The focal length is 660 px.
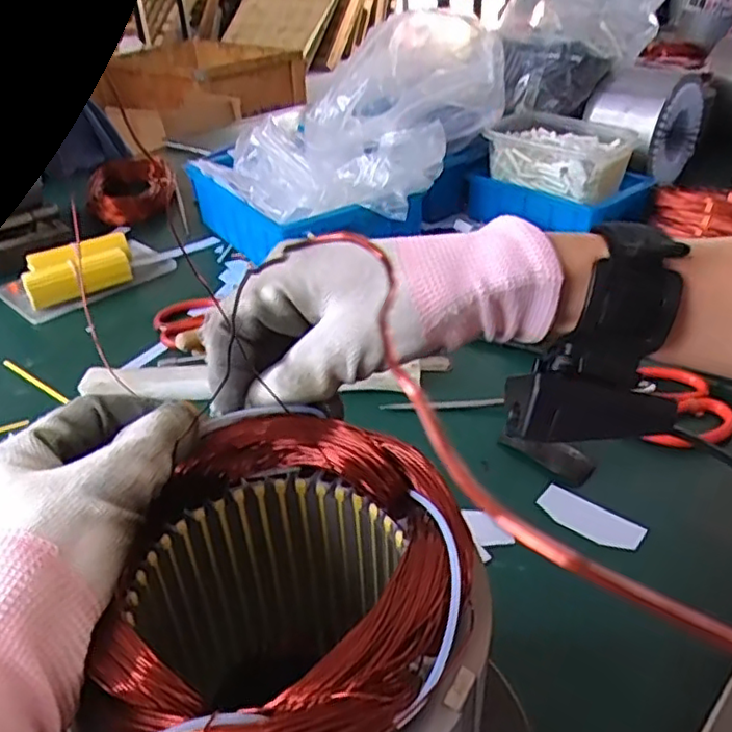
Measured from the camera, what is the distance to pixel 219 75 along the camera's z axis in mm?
2530

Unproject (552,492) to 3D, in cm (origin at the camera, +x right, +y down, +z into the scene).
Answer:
(13.3, 9.0, 47.2)

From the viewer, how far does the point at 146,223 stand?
0.96 metres

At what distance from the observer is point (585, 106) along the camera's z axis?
2.842 ft

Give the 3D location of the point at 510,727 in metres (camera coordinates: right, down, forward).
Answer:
(0.071, 0.179, 0.328)

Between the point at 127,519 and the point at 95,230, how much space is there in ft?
2.52

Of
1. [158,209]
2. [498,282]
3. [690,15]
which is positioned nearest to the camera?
[498,282]

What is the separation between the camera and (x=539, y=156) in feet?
2.52

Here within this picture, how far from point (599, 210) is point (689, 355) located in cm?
49.5

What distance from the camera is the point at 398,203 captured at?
2.326 ft

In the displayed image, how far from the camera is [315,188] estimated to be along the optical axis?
70.0 cm

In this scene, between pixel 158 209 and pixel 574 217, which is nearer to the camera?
pixel 574 217

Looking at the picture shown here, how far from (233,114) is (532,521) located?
214.9 centimetres

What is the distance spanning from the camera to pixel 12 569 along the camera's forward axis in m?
0.18

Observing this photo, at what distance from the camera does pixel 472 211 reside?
85.6cm

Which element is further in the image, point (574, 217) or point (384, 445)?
point (574, 217)

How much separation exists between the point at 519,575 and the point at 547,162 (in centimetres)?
51.6

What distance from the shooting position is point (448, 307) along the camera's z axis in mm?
259

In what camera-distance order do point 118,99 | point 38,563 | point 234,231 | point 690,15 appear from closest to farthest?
point 38,563 < point 234,231 < point 690,15 < point 118,99

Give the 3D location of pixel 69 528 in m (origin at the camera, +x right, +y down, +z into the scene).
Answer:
(-0.088, 0.048, 0.197)

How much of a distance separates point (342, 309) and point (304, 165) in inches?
18.83

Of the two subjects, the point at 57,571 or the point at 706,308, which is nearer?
the point at 57,571

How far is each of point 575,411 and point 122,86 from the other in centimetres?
278.2
